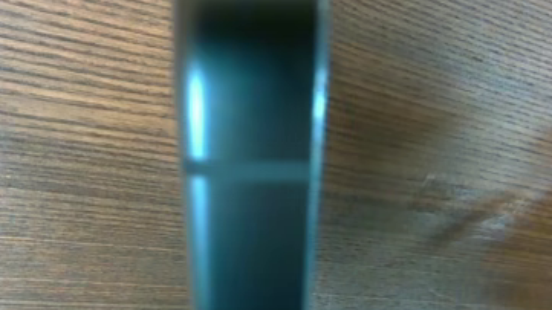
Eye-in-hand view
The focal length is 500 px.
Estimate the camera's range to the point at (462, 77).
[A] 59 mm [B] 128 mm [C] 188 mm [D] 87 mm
C
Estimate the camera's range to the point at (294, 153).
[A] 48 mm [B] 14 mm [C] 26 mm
A
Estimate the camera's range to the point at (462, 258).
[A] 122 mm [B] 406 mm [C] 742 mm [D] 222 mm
D
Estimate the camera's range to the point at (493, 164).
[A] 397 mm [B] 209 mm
B
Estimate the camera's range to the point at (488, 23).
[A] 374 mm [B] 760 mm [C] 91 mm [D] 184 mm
D
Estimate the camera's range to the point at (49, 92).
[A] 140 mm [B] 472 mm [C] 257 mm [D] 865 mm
A
